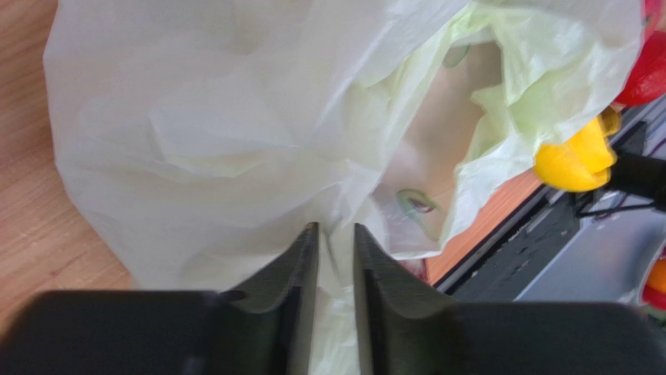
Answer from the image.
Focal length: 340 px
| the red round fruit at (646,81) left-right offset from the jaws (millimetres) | 302 right |
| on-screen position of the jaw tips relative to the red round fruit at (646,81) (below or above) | below |
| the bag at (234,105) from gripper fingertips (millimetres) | 76 |
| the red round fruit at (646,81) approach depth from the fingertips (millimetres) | 214 |
